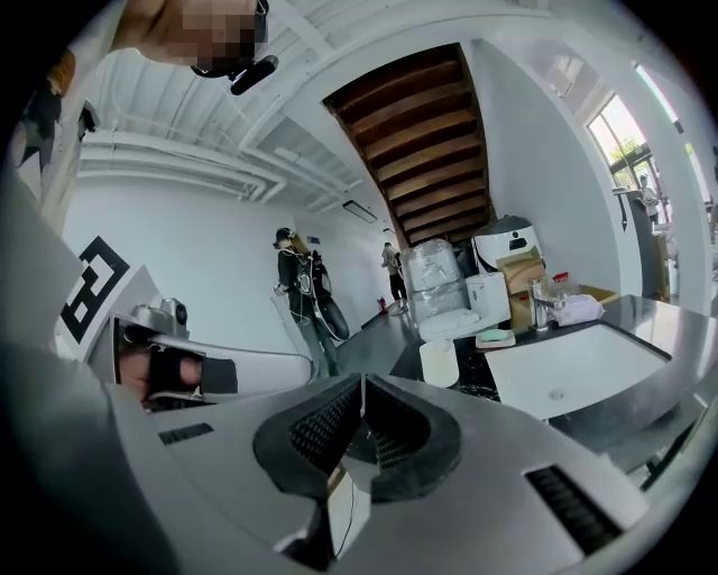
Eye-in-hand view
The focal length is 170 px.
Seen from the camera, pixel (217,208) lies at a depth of 139.6 cm.
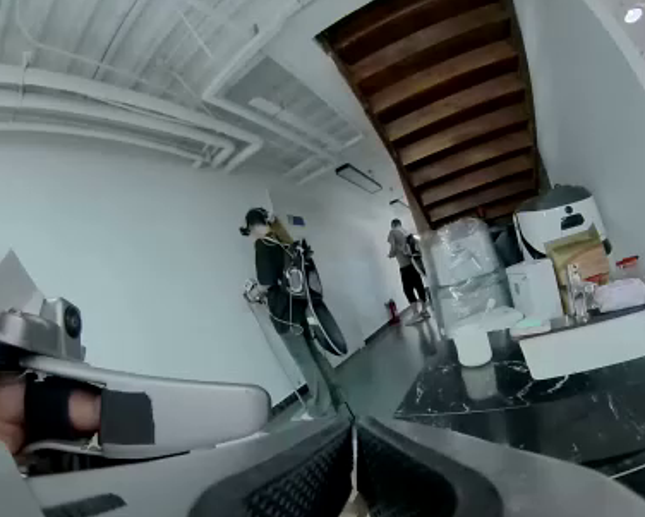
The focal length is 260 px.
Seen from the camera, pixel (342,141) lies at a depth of 285.2 cm.
